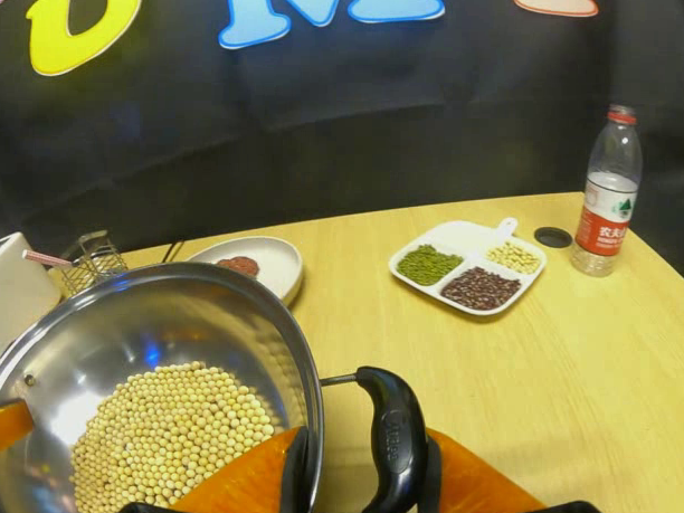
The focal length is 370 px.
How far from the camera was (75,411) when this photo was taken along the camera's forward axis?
20.1 centimetres

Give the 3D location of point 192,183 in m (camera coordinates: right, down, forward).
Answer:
(-0.273, -0.153, 0.607)

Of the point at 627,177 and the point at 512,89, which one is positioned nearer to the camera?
the point at 627,177

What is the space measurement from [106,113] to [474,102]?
64.8 centimetres

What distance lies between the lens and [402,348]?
0.334 meters

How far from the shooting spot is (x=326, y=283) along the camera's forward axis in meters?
0.453

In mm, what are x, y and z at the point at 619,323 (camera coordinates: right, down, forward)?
(292, 75, 290)

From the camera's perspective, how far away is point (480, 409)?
25.2cm

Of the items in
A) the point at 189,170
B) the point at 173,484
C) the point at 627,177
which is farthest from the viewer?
the point at 189,170

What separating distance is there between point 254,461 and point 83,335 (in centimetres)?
22.3

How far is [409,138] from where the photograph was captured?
1.821 ft

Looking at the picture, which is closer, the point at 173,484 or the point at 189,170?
the point at 173,484

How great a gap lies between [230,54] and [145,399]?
0.551 metres

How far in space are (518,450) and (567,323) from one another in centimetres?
16.8

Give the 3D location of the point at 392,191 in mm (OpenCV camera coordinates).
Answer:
(88, -129, 613)

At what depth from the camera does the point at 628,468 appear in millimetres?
158

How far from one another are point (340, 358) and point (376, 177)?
377 mm

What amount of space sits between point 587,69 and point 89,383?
2.719 feet

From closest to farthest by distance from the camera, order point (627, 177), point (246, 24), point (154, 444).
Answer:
point (154, 444), point (627, 177), point (246, 24)

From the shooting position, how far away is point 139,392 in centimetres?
21.6

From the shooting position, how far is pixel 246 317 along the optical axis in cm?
21.3

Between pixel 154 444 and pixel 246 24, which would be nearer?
pixel 154 444

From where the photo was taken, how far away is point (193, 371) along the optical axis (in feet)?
0.755
